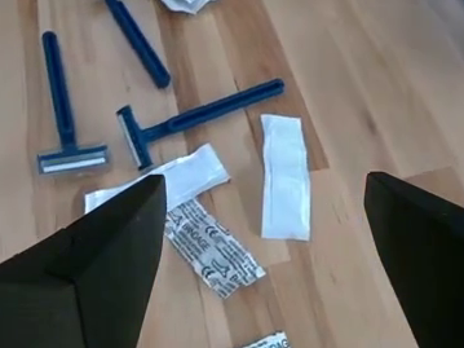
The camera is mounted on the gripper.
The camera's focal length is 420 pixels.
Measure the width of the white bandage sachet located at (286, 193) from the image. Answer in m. 0.027
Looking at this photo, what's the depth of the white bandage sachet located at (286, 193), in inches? 10.0
